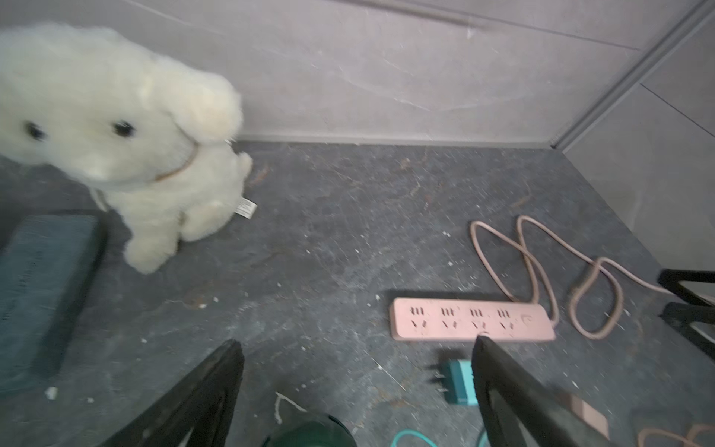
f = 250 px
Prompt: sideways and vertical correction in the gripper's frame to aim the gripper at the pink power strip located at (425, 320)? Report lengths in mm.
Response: 87 mm to the right, 164 mm down.

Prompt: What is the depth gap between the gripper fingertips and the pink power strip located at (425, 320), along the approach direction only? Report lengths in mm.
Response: ~160 mm.

